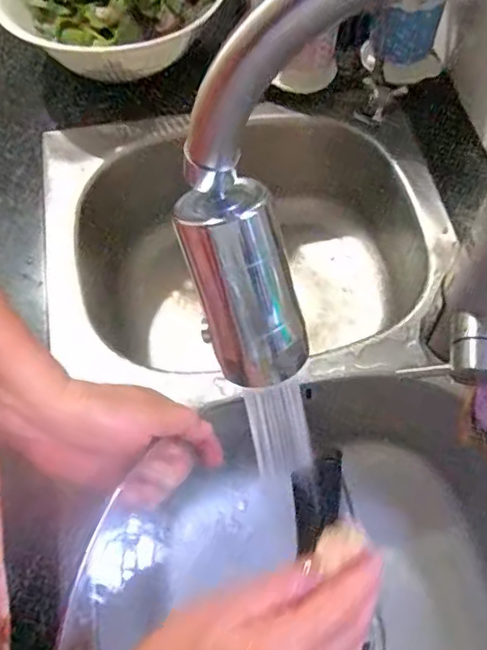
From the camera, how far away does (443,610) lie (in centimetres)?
55.1

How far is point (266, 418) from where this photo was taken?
48.5 centimetres

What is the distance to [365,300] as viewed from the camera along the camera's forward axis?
695 mm

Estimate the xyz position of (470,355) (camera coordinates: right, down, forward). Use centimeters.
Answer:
(16.9, 2.3, 40.8)

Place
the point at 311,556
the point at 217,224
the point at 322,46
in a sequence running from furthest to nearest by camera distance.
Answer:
1. the point at 322,46
2. the point at 311,556
3. the point at 217,224

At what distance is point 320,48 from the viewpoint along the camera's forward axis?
1.968 ft

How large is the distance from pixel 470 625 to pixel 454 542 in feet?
0.249

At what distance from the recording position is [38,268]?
22.25 inches

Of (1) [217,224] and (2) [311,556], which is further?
(2) [311,556]

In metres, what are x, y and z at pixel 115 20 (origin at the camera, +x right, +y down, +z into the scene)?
(-0.133, -0.325, 0.623)

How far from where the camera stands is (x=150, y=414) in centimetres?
38.4

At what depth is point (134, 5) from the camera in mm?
624

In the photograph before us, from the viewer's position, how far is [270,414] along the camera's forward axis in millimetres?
484

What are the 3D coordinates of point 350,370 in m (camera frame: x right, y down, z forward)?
(0.095, 0.039, 0.490)

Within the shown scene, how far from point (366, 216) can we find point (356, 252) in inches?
1.87

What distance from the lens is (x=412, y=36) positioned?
593 mm

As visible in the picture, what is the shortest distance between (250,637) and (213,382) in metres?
0.234

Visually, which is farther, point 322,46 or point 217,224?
point 322,46

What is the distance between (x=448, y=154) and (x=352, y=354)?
0.271 metres

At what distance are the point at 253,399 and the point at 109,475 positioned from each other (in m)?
0.133

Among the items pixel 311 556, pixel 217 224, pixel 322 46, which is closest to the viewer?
pixel 217 224

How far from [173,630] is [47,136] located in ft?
1.752
